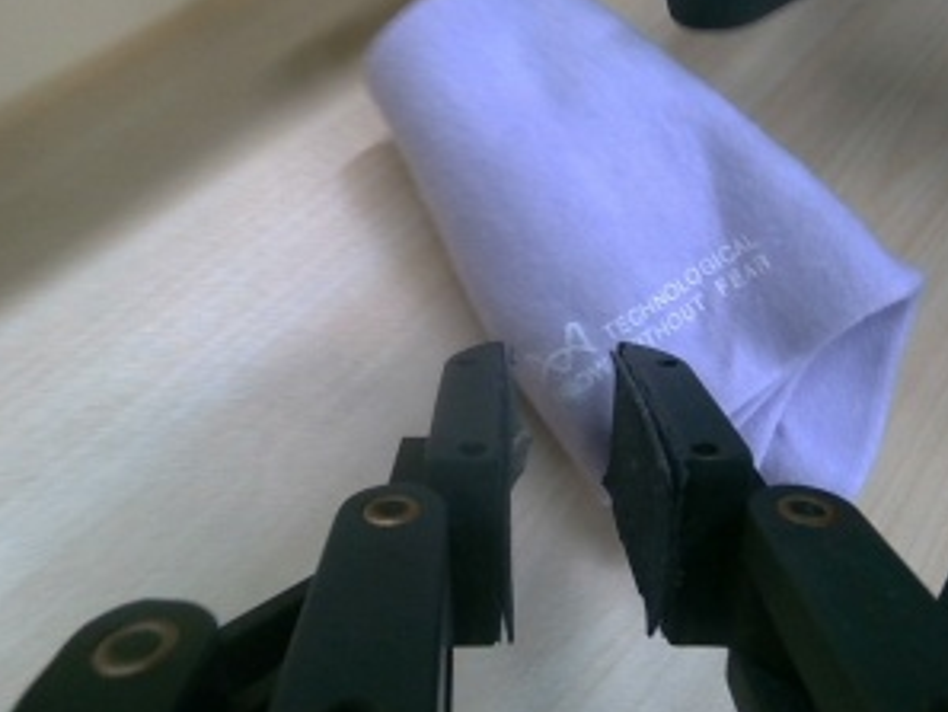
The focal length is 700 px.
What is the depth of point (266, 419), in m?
0.12
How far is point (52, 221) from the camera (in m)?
0.11
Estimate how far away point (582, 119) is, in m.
0.10
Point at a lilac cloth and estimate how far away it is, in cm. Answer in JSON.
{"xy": [643, 228], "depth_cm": 10.0}
